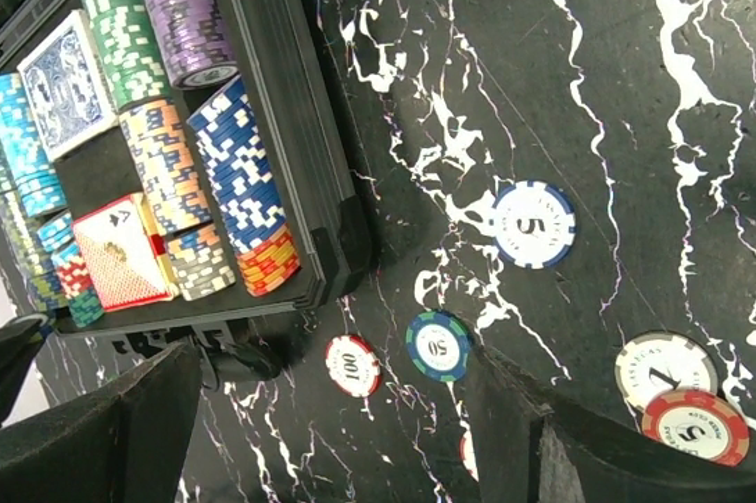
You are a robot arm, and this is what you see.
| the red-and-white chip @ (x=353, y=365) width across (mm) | 39 |
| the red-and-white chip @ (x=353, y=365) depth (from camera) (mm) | 365 |
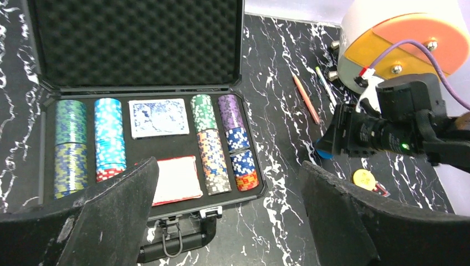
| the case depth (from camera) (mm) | 401 |
